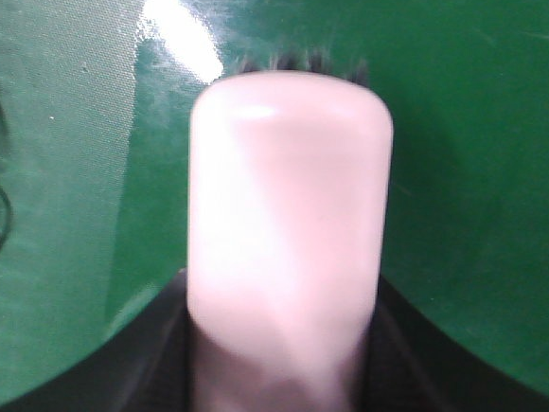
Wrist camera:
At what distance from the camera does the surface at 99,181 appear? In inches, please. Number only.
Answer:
9.2
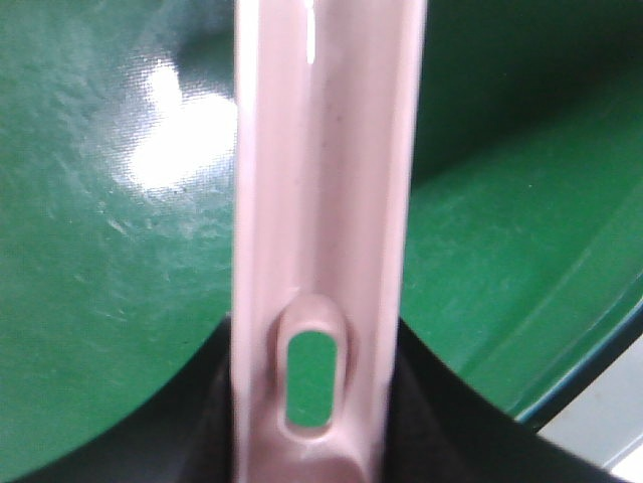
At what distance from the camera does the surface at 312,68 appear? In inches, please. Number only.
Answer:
4.3
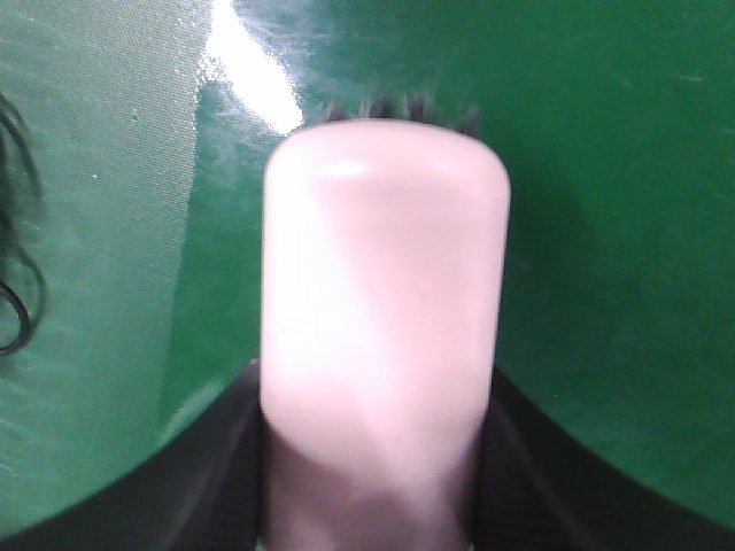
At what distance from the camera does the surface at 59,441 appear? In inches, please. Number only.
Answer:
10.4
